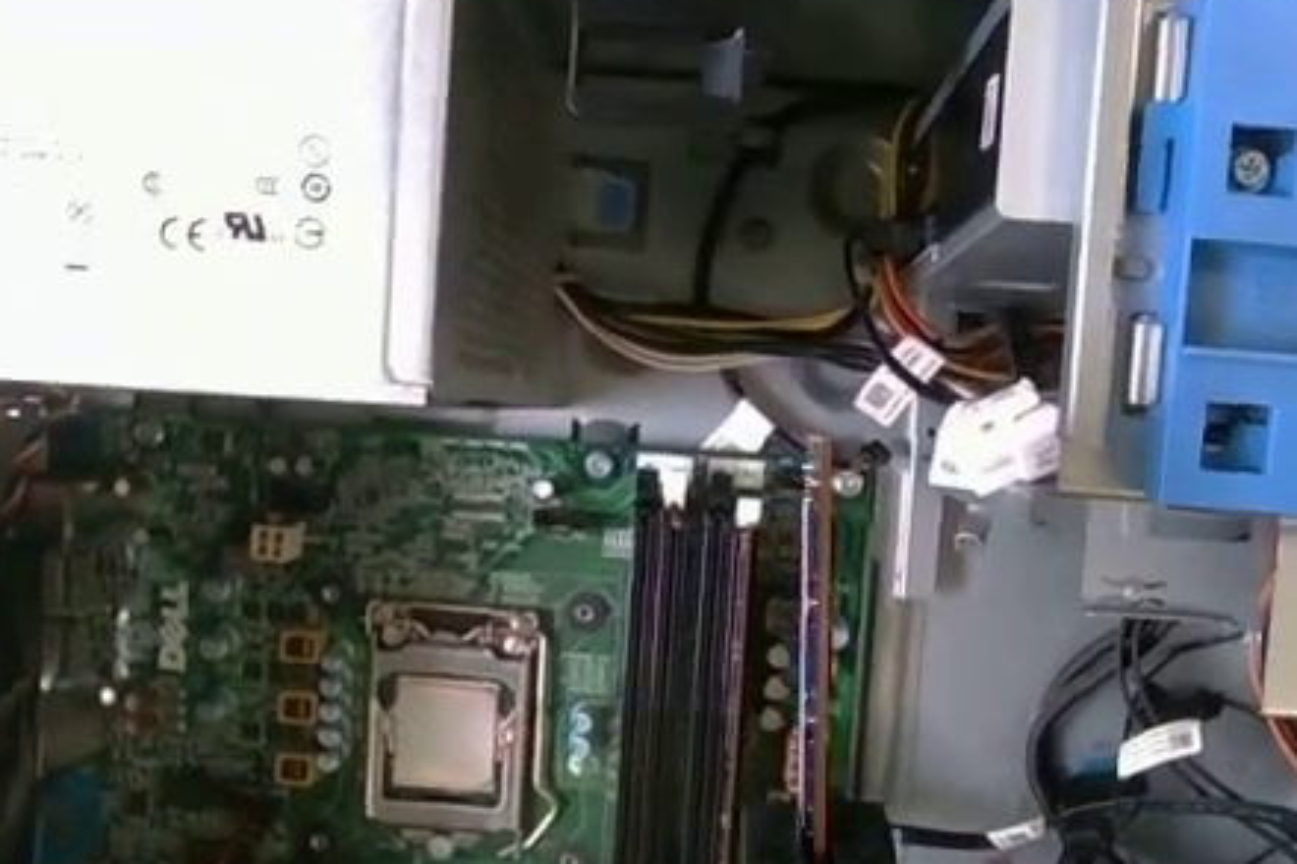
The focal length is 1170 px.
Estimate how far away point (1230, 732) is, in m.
0.357
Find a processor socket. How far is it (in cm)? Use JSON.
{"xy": [455, 738], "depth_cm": 34.0}
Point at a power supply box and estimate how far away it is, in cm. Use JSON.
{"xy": [113, 151], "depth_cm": 19.3}
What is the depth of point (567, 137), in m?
0.333
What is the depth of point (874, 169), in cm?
34.3
